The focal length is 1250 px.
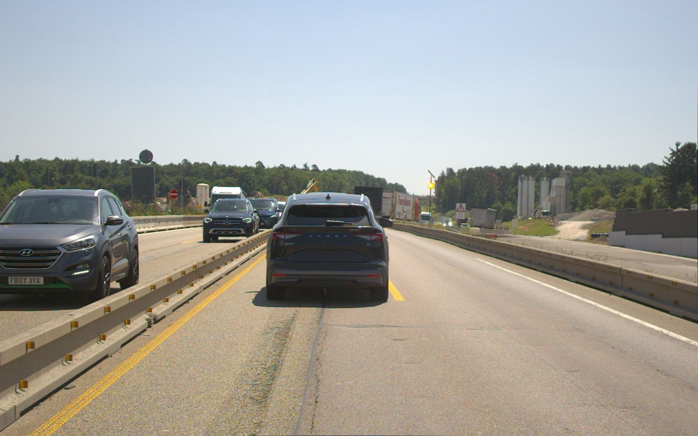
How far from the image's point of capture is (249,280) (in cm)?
2281

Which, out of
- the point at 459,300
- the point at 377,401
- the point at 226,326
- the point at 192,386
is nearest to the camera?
the point at 377,401

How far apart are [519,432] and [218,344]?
5.33 meters

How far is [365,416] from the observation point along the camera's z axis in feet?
28.8

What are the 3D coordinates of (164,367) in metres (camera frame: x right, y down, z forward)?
(-1.63, 1.37, 11.19)

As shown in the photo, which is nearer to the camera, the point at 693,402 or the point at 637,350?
the point at 693,402

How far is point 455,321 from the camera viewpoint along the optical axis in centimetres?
1572

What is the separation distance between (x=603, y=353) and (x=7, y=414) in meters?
6.70

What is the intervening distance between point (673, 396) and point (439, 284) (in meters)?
12.7

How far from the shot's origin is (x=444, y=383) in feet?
33.8

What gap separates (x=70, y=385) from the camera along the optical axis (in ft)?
32.0

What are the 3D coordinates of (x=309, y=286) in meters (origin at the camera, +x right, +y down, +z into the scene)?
(-0.51, 1.01, 17.23)

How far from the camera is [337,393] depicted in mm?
9786

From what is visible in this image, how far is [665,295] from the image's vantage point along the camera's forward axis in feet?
64.7

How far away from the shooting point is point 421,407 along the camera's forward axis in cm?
916

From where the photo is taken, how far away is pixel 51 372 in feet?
30.8

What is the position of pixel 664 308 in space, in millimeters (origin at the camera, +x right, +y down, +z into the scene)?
(4961, 1471, 19431)

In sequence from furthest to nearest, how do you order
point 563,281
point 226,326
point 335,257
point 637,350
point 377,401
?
point 563,281 → point 335,257 → point 226,326 → point 637,350 → point 377,401

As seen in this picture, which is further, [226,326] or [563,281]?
[563,281]

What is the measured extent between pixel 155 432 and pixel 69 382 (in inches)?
73.4

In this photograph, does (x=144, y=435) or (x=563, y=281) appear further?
(x=563, y=281)

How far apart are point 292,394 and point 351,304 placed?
26.7ft

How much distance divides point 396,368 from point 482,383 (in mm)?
1067
